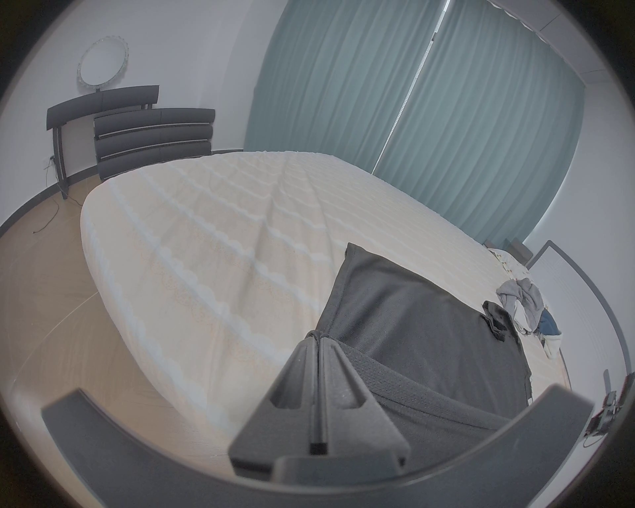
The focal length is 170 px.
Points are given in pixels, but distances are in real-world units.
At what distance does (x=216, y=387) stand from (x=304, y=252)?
0.21m

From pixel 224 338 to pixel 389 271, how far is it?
0.867 ft

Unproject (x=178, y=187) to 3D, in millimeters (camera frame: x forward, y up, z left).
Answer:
(278, 135, 280)

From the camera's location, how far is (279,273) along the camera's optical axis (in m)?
0.22

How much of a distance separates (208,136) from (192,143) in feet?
0.64

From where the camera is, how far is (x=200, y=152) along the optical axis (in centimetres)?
145.3

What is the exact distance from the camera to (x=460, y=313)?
27.4 centimetres

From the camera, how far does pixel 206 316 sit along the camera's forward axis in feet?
0.48

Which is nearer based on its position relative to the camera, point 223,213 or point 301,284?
point 301,284

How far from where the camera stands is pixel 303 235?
0.973ft

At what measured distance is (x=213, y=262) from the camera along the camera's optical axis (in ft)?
0.63

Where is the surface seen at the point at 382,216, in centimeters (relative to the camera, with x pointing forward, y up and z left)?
(52.7, 12.3, -21.3)

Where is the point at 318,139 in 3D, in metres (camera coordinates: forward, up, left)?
(1.561, 1.173, -0.024)

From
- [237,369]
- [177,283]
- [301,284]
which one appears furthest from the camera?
[301,284]

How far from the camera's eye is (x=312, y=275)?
9.33 inches

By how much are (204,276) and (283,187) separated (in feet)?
1.08

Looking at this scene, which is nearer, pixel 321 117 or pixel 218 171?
pixel 218 171

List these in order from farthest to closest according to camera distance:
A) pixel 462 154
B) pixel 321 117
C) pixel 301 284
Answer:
pixel 321 117
pixel 462 154
pixel 301 284

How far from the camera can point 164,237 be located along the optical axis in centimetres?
18.7

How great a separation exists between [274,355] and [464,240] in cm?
112.8

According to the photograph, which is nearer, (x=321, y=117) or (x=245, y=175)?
(x=245, y=175)

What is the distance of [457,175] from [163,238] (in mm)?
1870

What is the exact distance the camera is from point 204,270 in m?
0.18
